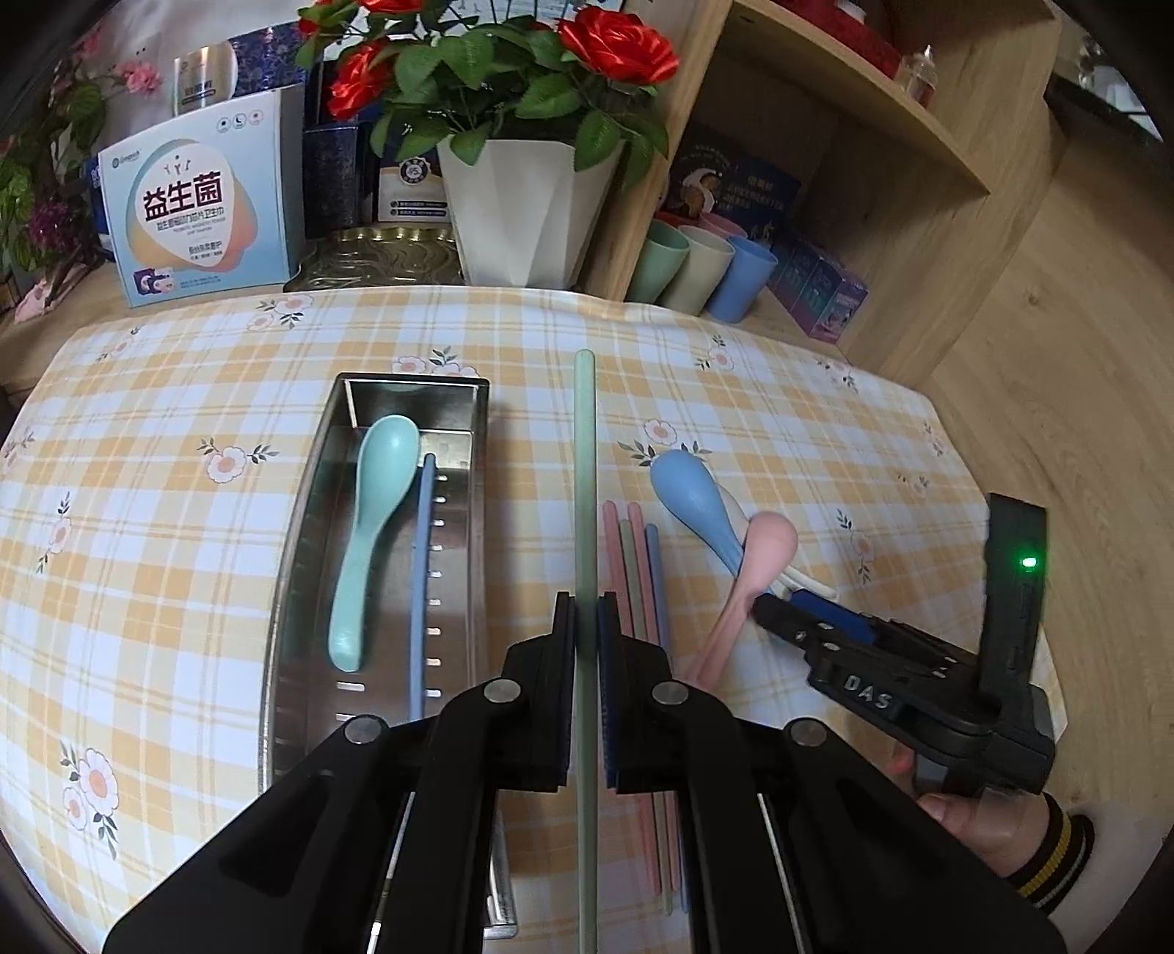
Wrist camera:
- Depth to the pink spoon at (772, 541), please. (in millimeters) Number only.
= 278
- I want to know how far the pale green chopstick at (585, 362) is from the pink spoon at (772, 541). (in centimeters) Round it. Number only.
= 19
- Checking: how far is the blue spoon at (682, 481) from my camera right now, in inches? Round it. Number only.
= 11
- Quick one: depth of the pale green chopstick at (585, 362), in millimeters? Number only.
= 156
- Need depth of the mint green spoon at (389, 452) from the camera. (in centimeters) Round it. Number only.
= 24
